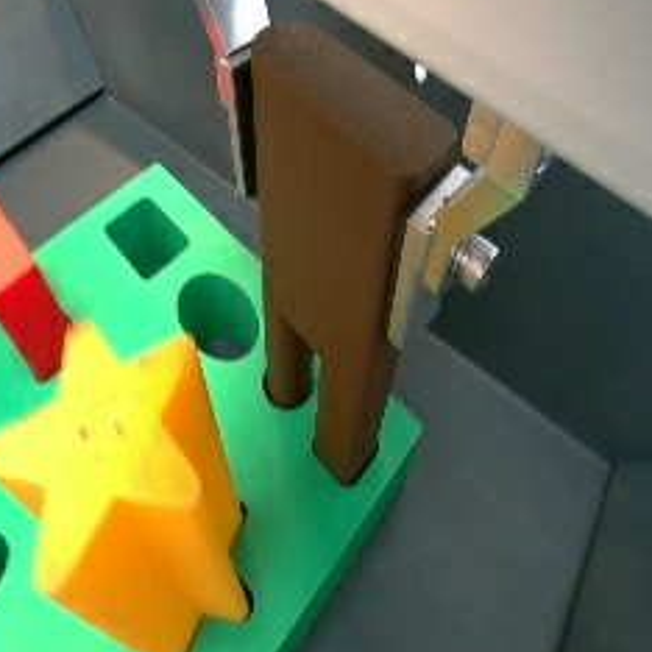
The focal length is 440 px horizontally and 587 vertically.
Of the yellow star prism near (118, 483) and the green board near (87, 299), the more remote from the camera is the green board.
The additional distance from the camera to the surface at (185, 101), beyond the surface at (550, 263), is 121 mm.
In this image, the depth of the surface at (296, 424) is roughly 217 mm.
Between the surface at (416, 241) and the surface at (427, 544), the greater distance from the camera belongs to the surface at (427, 544).
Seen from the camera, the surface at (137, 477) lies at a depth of 98 mm.
